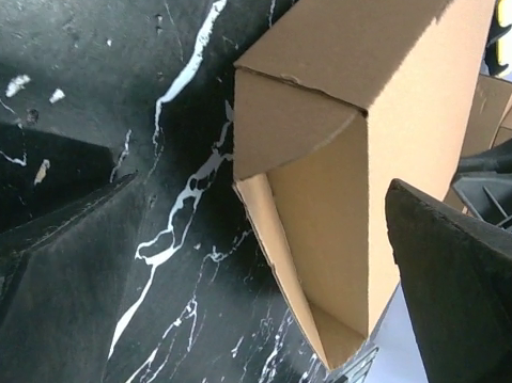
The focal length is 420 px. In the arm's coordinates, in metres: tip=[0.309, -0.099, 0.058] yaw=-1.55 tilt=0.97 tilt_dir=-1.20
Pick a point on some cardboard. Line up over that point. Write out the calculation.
Cardboard: pixel (355, 89)
Going straight down, the gripper lands at: (180, 146)
Error right in the picture ~ 0.035 m
Error up in the picture ~ 0.029 m
Picture right, in the arm's axes = (cos(yaw), sin(yaw)) = (cos(-1.55), sin(-1.55)) = (0.021, -1.000)
Picture up, in the arm's axes = (-sin(yaw), cos(yaw)) = (1.000, 0.021)
Move = error right * picture right + error up * picture up = 0.035 * (0.021, -1.000) + 0.029 * (1.000, 0.021) = (0.030, -0.034) m
Goal = tip + move = (0.309, -0.099) + (0.030, -0.034) = (0.339, -0.133) m
Length of the move = sqrt(0.030**2 + (-0.034)**2) = 0.045 m
Already lined up (within 0.02 m)? 0.045 >= 0.02, so no
